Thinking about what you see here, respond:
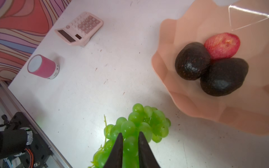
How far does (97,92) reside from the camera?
0.281m

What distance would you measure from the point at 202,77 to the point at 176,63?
5.8 centimetres

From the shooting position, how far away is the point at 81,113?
273mm

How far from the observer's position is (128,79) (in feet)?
0.885

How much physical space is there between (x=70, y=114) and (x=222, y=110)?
0.369m

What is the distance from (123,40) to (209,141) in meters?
0.330

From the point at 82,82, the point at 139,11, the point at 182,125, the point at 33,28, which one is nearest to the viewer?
the point at 182,125

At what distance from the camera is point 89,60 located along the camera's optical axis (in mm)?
323

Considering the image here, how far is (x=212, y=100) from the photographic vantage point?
0.191 m

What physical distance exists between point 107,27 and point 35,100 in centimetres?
34.9

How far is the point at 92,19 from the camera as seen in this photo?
0.352m

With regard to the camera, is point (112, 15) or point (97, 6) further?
point (97, 6)

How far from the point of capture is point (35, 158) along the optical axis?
0.257 m

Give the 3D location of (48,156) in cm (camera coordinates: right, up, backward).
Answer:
(-22.2, -18.7, -25.7)

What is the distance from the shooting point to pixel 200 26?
0.234m

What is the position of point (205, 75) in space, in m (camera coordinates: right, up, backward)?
(0.149, 0.013, -0.185)

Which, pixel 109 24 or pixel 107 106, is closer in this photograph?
pixel 107 106
